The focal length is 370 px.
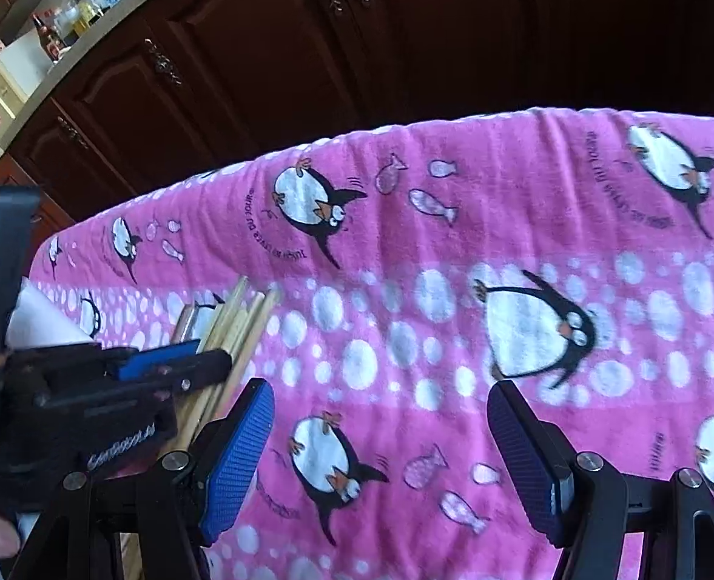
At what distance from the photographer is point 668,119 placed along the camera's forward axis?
126mm

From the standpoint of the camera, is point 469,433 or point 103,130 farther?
point 103,130

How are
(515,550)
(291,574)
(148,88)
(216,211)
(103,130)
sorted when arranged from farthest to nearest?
(103,130)
(148,88)
(216,211)
(291,574)
(515,550)

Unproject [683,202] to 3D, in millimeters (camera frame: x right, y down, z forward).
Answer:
(150, -41, 121)

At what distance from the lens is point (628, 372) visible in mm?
127

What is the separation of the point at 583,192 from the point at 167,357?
22.2cm

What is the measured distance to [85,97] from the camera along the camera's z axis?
0.686 meters

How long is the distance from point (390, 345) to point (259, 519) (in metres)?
0.112

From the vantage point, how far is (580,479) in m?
0.064

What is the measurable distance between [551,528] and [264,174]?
220mm

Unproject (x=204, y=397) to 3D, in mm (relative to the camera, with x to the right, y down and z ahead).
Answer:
(-85, 59, 190)

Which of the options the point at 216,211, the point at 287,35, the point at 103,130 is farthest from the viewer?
the point at 103,130

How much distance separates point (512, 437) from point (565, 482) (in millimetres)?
26

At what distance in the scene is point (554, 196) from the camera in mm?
150

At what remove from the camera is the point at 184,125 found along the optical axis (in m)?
0.800

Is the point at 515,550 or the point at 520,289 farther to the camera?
the point at 520,289

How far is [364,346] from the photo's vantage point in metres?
0.185

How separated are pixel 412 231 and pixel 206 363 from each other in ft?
0.407

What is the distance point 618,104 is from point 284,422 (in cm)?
92.0

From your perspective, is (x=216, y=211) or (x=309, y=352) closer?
(x=309, y=352)

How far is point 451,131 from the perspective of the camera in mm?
170

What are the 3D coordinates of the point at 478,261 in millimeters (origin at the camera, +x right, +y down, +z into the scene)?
(56, -13, 166)

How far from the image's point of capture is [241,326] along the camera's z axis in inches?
8.49
